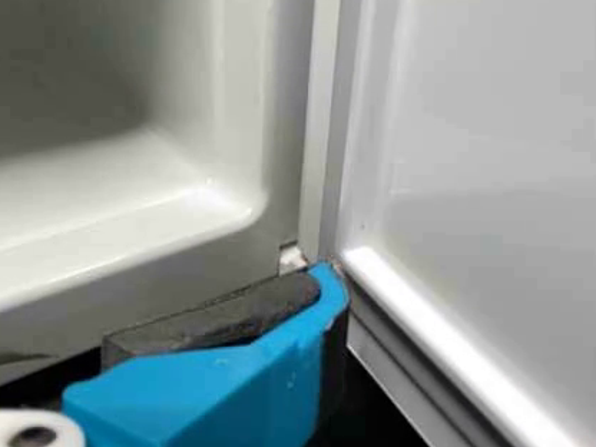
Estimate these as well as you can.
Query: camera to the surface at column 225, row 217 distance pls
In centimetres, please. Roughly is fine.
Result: 26 cm.
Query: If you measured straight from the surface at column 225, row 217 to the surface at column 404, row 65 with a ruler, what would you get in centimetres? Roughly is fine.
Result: 11 cm.
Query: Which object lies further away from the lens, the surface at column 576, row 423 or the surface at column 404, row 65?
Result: The surface at column 404, row 65.
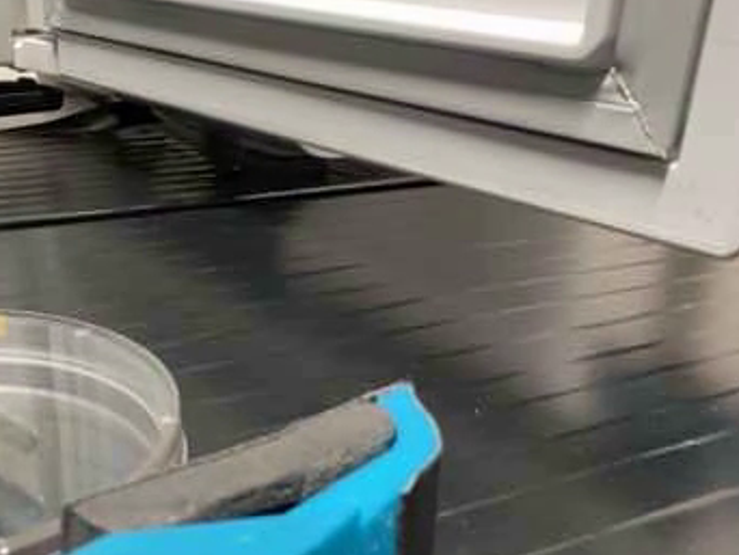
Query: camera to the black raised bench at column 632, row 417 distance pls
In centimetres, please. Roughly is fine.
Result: 24 cm.
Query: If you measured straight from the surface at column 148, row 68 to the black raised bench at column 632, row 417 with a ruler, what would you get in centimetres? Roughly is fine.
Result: 26 cm.
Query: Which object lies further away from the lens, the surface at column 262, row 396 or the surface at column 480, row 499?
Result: The surface at column 262, row 396.
